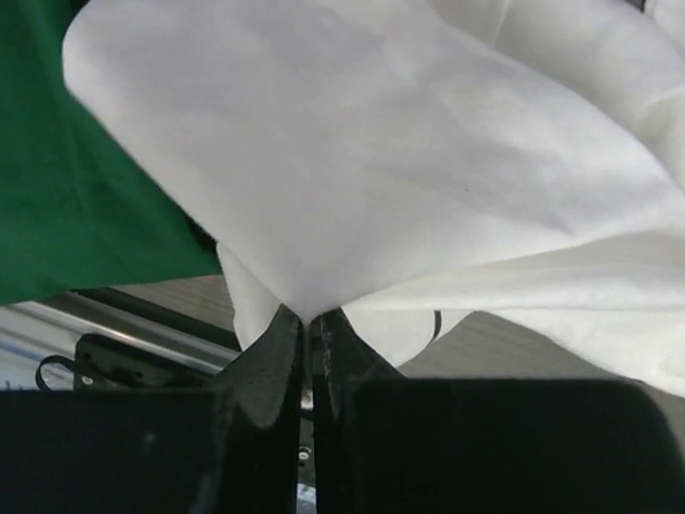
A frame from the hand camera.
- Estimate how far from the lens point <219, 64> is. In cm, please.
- Close to 16.7 cm.
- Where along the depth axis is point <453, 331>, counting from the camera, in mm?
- Around 335 mm.
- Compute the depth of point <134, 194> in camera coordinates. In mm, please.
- 213 mm or so.
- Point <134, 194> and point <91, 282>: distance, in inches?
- It's about 2.8 in.
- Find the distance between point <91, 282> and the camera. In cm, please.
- I'd say 25.9 cm.
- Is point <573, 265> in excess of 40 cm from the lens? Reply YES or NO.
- NO
